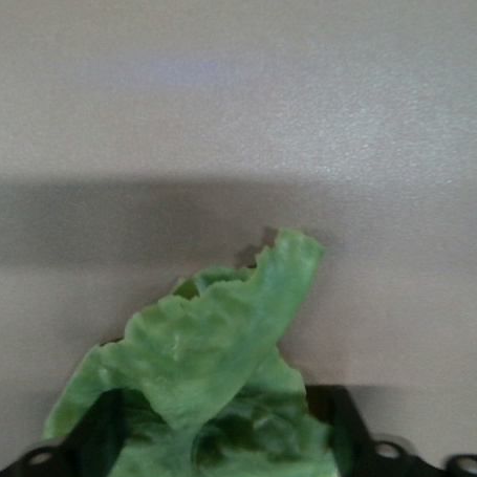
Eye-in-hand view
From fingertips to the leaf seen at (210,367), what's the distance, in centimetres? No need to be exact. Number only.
4

